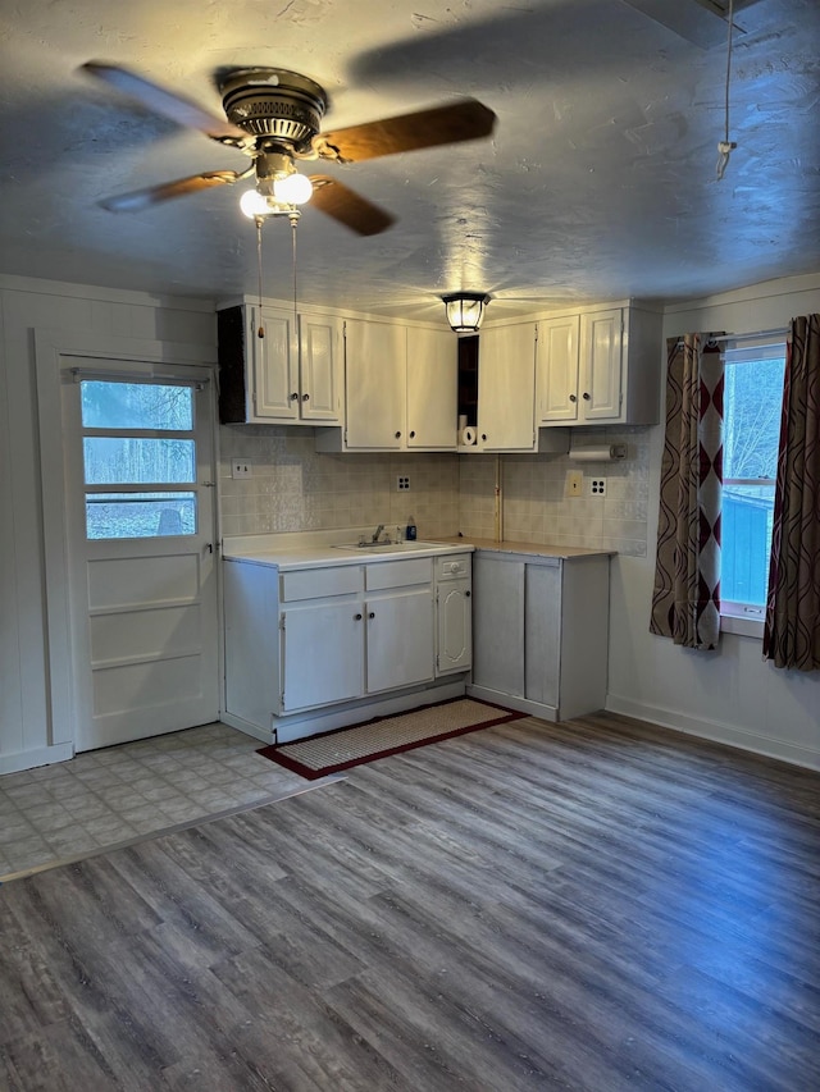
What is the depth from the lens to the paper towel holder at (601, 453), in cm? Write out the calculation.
Edge pixels: (568, 456), (627, 451)
Real size parallel to the image plane: about 34.7 cm
Apparent size = sqrt((627 - 568)^2 + (456 - 451)^2) = 59 px
Focal length: about 830 px
Depth = focal length * real size / apparent size = 830 * 34.7 / 59 = 488.2 cm
